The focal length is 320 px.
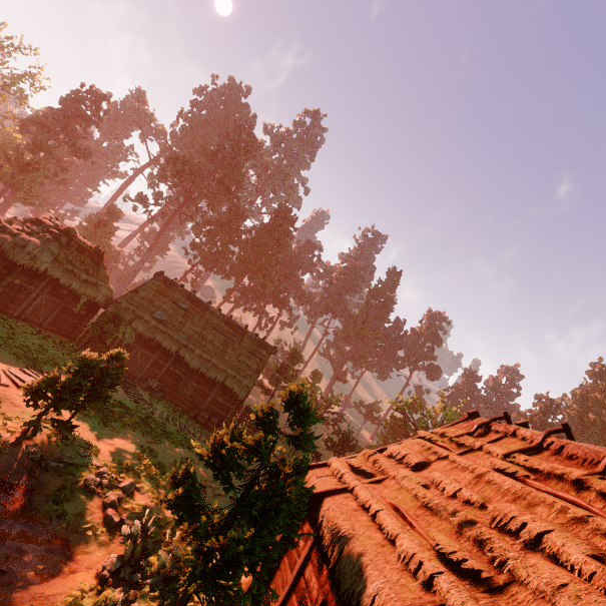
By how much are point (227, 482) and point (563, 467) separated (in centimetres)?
716

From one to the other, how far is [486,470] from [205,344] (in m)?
21.9

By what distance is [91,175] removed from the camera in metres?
72.8

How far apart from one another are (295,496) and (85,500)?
765 cm

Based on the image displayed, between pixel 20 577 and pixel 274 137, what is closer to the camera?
pixel 20 577

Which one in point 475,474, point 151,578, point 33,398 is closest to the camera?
point 475,474

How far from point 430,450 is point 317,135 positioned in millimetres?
84245

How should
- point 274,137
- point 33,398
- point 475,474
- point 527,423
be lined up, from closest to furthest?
point 475,474, point 527,423, point 33,398, point 274,137

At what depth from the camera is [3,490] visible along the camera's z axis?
9263 mm

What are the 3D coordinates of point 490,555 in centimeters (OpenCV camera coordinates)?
(281, 378, 478)

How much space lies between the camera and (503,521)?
5.69m

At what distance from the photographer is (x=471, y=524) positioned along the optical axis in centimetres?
562

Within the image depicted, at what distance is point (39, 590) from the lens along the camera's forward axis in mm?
7295

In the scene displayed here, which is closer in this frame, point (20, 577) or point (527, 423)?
point (20, 577)

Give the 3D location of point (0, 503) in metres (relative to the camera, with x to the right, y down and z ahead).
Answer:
(-8.39, 5.56, 8.93)

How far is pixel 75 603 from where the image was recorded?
281 inches

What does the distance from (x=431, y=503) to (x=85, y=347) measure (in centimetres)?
2501

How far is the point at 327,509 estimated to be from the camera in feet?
24.5

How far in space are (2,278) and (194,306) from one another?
494 inches

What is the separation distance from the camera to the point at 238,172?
53.1 m

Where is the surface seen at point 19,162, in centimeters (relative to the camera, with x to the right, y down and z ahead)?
(-3674, -1819, 4178)

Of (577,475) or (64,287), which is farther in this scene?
(64,287)

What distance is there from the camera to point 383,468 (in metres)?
8.71
